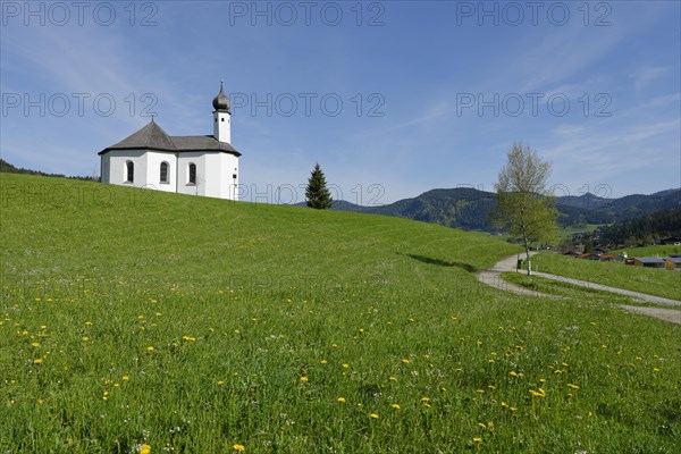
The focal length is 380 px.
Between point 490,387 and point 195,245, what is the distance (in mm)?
28857

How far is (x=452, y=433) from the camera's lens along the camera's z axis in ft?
14.5

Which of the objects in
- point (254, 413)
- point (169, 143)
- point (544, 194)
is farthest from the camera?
point (169, 143)

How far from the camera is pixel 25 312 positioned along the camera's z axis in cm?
791

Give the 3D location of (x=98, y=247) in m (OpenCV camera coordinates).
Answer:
(-17.45, 1.51, 27.38)

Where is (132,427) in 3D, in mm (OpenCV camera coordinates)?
(-2136, 2055, 3900)

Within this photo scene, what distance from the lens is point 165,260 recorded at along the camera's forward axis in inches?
985

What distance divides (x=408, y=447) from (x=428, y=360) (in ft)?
9.58

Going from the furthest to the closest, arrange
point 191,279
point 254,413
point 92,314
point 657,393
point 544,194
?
point 544,194 → point 191,279 → point 92,314 → point 657,393 → point 254,413

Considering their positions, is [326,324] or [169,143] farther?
[169,143]

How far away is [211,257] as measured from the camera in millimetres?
27672

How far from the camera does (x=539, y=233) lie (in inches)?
1452

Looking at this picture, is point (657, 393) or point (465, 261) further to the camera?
point (465, 261)

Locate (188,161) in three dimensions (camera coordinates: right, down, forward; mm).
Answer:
(-30136, -12980, 75625)

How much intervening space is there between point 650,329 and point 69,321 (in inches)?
627

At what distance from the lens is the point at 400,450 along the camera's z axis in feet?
13.5

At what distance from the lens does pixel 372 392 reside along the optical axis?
5.46m

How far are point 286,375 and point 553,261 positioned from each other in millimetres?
46427

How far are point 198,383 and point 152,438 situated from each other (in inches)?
49.3

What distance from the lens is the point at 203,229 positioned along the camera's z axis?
3756 cm

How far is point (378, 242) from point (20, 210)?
34460mm

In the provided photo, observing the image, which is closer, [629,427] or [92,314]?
[629,427]

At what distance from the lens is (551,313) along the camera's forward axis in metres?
12.9
